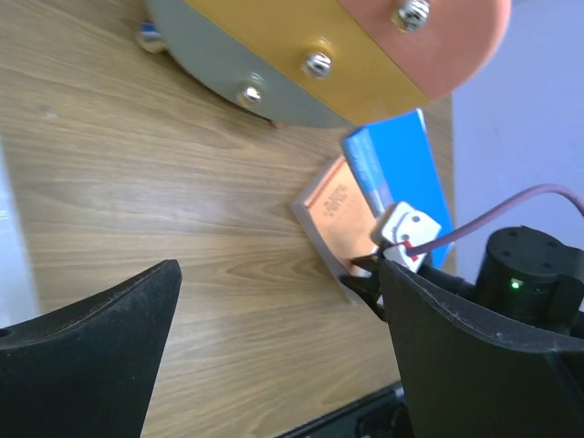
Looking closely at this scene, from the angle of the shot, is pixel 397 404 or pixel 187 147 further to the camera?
pixel 397 404

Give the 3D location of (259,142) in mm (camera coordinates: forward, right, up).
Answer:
(397, -39, 89)

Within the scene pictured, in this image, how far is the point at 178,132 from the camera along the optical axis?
32.9 cm

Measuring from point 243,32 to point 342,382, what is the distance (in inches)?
16.89

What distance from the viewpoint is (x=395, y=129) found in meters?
0.586

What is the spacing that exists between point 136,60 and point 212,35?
0.090 m

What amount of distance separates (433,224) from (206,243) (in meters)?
0.211

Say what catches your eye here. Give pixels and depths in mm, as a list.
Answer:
- book (339, 213): 455 mm
- desk (138, 182): 301 mm
- blue folder (397, 168): 582 mm

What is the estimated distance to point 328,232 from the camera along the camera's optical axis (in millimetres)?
437

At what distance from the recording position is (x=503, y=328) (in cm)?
7.6

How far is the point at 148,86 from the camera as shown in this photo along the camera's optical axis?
0.311m

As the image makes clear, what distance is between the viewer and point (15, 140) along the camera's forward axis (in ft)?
0.798

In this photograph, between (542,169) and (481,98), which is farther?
(481,98)

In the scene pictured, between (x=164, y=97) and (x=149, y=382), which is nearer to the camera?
(x=149, y=382)

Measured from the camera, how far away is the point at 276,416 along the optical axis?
1.295 ft

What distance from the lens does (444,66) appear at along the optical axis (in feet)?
0.842

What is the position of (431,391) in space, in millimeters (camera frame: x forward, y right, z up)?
(96, 37, -46)

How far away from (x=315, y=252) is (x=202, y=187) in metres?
0.173
